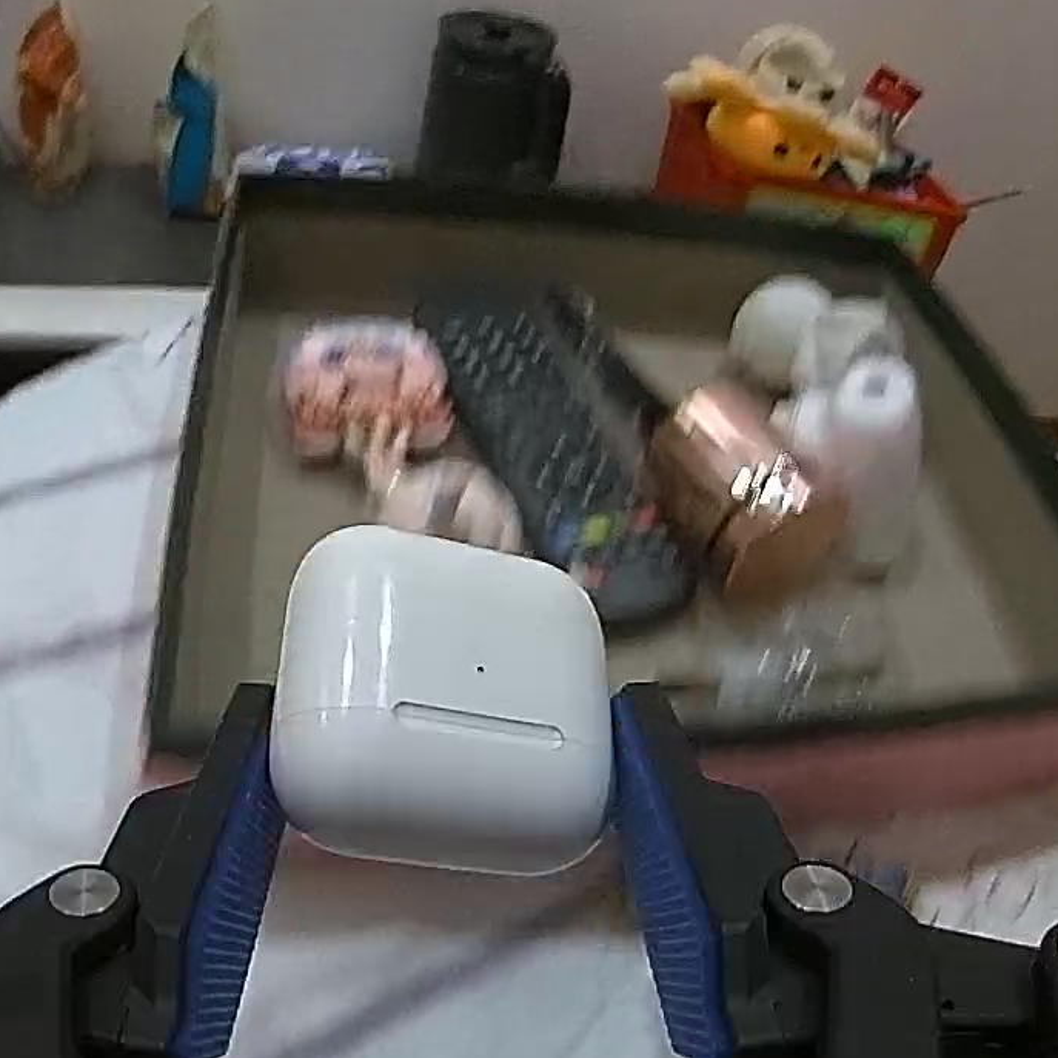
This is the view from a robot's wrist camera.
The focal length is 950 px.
Q: Suppose the rose-gold cylinder at (x=739, y=499) is moved to where the black remote now sits. Which way does it go in the image, right or left?
A: right
B: left
A: B
Q: If this photo were flipped left-to-right, would the black remote appear to the right or left of the rose-gold cylinder at (x=739, y=499)?
A: right
B: left
A: A
